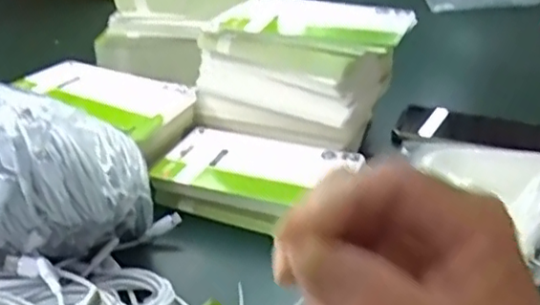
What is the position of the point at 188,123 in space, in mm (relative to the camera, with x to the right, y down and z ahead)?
(-86, -30, 695)

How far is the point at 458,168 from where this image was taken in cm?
60.5

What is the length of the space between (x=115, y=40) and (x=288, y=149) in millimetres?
293

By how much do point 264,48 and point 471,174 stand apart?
0.753 feet

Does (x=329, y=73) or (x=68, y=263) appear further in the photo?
(x=329, y=73)

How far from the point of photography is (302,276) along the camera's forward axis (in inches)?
8.65

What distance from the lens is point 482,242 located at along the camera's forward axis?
0.762 feet

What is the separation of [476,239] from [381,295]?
4.2 centimetres

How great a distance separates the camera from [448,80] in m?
1.135

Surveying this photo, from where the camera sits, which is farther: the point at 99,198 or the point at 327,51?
the point at 327,51

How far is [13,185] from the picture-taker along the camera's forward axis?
424 mm

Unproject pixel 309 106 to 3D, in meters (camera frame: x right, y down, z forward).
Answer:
(0.038, -0.044, 0.635)

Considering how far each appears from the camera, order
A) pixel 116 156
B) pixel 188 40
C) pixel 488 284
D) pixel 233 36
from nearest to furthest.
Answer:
pixel 488 284
pixel 116 156
pixel 233 36
pixel 188 40

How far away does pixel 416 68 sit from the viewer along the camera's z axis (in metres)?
1.181

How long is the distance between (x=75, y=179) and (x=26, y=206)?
41 millimetres

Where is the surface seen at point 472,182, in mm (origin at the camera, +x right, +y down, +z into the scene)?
(186, 27, 597)

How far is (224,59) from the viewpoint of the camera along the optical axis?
0.671m

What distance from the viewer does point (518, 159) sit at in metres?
0.577

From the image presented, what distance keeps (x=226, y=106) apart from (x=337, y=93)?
0.436ft

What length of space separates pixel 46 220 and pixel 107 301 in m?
0.070

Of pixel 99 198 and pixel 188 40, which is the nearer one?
pixel 99 198

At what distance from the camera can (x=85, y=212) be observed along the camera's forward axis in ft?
1.474

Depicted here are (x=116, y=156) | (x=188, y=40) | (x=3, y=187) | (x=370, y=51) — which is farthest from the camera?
(x=188, y=40)
